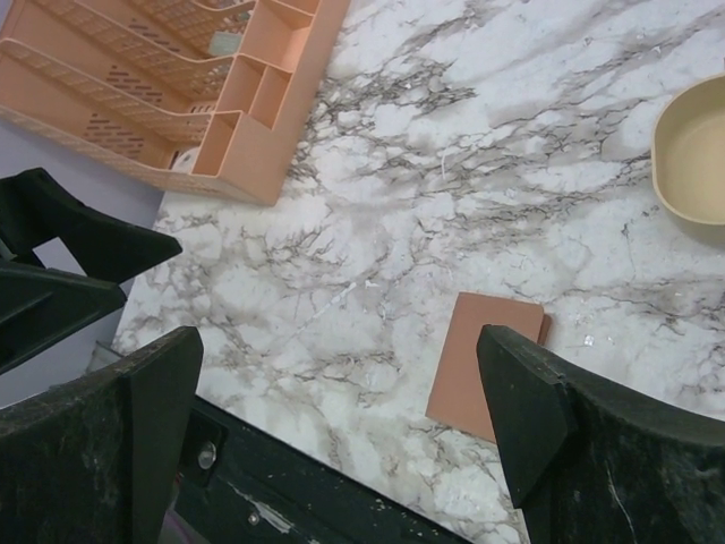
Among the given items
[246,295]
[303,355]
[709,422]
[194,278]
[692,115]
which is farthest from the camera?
[194,278]

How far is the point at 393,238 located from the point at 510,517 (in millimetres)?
261

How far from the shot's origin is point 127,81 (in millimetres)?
743

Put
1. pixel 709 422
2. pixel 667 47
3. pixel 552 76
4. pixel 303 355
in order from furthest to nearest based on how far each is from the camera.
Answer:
pixel 303 355
pixel 552 76
pixel 667 47
pixel 709 422

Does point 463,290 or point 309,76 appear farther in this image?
point 309,76

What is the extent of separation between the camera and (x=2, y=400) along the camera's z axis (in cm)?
71.6

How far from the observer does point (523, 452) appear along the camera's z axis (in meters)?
0.112

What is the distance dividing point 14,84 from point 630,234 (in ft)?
2.476

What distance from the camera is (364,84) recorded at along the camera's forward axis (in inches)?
22.79

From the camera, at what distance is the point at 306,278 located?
546mm

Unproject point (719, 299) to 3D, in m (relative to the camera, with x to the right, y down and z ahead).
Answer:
(0.226, 0.018, 0.307)

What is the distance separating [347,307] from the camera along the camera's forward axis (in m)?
0.496

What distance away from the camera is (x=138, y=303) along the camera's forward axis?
762 mm

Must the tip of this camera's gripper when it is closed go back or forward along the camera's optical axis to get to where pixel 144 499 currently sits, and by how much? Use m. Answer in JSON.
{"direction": "back", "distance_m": 0.042}

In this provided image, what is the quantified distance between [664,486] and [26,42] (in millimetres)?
836

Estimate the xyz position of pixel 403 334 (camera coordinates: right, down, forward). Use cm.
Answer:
(3.7, 5.7, 44.6)

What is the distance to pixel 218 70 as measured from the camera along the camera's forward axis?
676mm

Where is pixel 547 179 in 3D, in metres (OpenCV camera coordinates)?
(0.152, -0.076, 0.402)

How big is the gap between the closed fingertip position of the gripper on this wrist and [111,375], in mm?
66

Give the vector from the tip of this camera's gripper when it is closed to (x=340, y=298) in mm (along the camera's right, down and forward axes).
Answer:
(-16, 8, 356)

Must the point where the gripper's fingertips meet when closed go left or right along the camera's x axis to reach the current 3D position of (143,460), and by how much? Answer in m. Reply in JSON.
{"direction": "left", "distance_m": 0.041}

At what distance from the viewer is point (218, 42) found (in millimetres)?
700

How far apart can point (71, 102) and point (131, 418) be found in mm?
750

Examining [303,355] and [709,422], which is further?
[303,355]

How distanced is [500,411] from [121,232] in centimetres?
30.6

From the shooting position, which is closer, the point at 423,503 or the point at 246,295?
the point at 423,503

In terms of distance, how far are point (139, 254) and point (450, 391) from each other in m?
0.253
